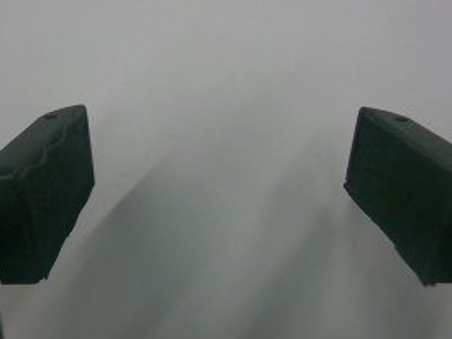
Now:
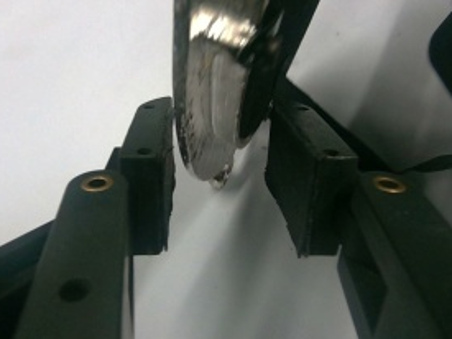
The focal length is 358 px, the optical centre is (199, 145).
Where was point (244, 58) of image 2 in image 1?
moved
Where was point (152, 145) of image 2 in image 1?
on the gripper
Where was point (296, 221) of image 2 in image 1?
on the gripper
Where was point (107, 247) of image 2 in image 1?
on the gripper
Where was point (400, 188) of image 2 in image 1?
on the gripper
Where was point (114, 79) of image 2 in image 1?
out of view
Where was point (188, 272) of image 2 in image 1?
out of view
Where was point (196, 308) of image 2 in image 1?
out of view
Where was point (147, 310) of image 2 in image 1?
out of view
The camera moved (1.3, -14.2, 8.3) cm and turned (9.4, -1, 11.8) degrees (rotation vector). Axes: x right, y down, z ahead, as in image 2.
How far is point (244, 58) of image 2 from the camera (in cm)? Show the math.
Same point in image 1: it moved, so can't triangulate
Depth: about 7.5 cm
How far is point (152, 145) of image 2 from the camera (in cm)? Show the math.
Same point in image 1: it moves with the camera, so can't triangulate
Depth: about 8.5 cm
